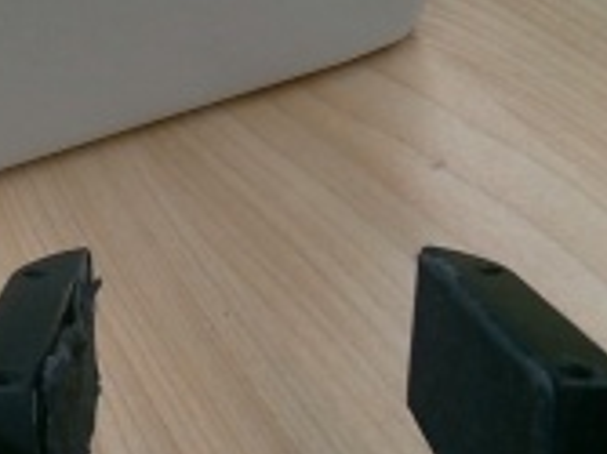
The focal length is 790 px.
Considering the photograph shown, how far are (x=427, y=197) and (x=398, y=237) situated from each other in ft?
0.05

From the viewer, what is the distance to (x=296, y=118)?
22.3 centimetres

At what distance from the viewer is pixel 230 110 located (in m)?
0.23

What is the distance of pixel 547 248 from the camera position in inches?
7.86

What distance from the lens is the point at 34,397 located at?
0.07 m

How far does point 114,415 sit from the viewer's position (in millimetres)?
181

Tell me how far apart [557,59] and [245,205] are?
0.312ft

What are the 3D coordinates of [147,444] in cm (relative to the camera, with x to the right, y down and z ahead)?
(-3.6, 5.0, 17.7)

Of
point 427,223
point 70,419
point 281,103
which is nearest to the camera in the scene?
point 70,419

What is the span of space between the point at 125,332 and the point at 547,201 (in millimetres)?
109

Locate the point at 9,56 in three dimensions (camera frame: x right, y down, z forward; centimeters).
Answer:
(-6.9, -4.0, 17.8)

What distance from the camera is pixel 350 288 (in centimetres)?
19.6

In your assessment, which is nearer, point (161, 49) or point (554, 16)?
point (161, 49)

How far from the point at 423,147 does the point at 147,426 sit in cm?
10.2

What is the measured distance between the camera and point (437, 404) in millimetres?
95

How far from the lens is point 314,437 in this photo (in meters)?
0.18

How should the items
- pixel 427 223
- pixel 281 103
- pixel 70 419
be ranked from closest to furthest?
pixel 70 419 < pixel 427 223 < pixel 281 103

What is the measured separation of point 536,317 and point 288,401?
105 mm

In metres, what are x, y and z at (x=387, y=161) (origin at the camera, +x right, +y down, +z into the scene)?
(0.021, -0.017, 0.215)

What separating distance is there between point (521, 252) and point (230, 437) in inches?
3.26

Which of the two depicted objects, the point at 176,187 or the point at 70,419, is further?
the point at 176,187

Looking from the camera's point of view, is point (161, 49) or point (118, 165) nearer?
point (161, 49)

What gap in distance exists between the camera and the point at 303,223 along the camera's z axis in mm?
206
